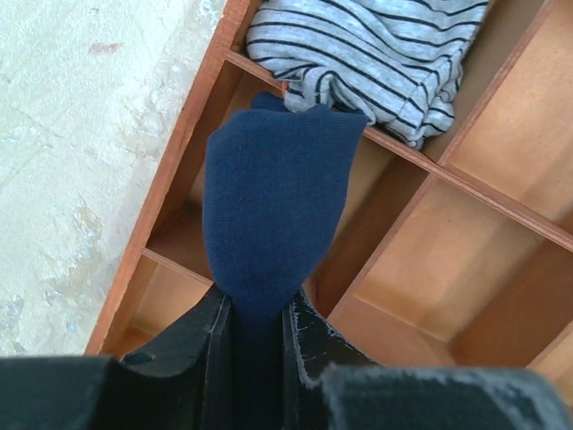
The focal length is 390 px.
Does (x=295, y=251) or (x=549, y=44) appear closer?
(x=295, y=251)

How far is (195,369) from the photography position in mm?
61

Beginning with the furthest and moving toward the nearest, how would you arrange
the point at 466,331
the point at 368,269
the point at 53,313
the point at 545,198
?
the point at 53,313
the point at 466,331
the point at 545,198
the point at 368,269

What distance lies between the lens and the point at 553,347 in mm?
165

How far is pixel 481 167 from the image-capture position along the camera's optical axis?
0.602 feet

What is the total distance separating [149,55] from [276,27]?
7.7 centimetres

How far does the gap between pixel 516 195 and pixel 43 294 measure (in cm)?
26.9

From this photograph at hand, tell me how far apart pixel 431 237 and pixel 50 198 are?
0.20 meters

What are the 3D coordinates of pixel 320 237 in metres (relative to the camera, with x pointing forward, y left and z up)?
(0.114, -0.010, -0.007)

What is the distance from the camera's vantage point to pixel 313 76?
130mm

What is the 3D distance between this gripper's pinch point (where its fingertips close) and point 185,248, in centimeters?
4.3

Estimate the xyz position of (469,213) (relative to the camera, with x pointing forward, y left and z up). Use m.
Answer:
(0.192, -0.091, 0.001)

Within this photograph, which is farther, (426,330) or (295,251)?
(426,330)

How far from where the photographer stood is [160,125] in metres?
0.19

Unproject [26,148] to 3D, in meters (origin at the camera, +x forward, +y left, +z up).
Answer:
(0.199, 0.136, 0.035)

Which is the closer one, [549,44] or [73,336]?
[549,44]

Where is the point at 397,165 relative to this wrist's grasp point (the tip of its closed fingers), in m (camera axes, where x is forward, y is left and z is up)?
(0.026, -0.058, 0.047)

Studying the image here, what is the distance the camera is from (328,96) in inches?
5.21

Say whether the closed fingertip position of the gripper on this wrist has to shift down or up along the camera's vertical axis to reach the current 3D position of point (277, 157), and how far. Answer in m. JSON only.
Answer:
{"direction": "up", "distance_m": 0.041}

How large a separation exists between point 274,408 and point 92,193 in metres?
0.15

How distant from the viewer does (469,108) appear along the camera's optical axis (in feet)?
0.44

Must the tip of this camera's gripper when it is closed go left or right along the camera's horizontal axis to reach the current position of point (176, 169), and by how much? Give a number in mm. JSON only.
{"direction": "left", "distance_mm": 32}

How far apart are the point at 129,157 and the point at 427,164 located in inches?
5.62

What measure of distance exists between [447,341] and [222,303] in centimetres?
16.1

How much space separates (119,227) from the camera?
0.21 metres

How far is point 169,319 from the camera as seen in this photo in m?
0.23

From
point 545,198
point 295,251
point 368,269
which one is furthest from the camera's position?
point 545,198
